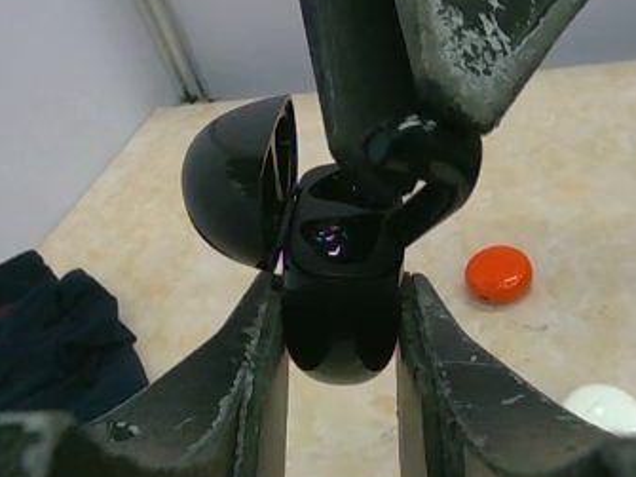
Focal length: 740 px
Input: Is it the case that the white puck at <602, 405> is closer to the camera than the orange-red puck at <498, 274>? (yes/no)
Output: Yes
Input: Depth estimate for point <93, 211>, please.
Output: Approx. 0.813 m
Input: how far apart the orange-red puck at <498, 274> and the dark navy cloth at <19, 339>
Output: Approx. 0.360 m
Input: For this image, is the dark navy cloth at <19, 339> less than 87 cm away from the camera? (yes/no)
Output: Yes
